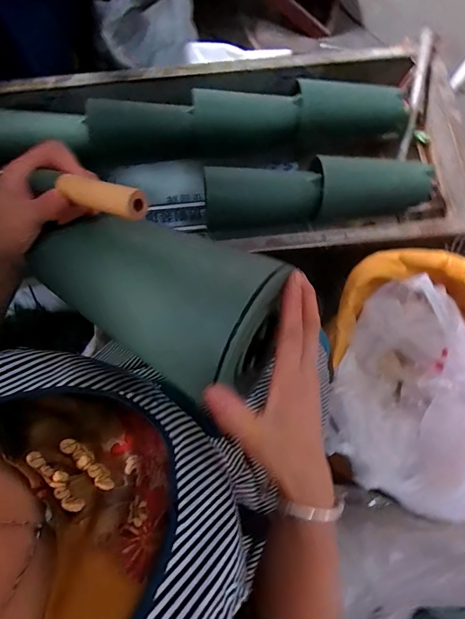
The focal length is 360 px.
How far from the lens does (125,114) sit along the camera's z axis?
0.86m

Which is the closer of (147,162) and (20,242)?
(20,242)

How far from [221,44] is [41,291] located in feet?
3.04

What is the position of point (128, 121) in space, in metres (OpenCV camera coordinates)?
(-0.256, -0.463, 0.880)

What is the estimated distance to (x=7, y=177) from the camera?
0.31 metres

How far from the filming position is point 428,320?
2.089 ft

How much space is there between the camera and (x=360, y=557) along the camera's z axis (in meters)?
0.57

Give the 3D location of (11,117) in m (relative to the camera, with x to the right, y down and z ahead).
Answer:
(-0.532, -0.461, 0.860)

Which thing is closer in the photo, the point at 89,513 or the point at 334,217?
the point at 89,513

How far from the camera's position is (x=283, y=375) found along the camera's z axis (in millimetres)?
264

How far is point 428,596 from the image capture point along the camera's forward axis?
578 mm

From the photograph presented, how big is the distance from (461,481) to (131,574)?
498mm

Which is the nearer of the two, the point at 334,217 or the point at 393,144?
the point at 334,217

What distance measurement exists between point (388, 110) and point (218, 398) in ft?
2.81

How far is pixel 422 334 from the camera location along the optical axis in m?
0.65

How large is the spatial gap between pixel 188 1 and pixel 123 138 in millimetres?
713

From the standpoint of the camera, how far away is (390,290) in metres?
0.69

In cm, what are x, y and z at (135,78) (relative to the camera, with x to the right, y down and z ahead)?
(-24.2, -57.6, 89.2)

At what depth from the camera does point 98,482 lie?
241mm

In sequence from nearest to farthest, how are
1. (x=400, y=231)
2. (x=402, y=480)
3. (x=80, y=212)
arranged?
1. (x=80, y=212)
2. (x=402, y=480)
3. (x=400, y=231)

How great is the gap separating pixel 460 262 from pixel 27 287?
926mm

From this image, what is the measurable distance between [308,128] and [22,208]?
0.77 meters

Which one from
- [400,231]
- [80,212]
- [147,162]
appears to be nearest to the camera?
[80,212]
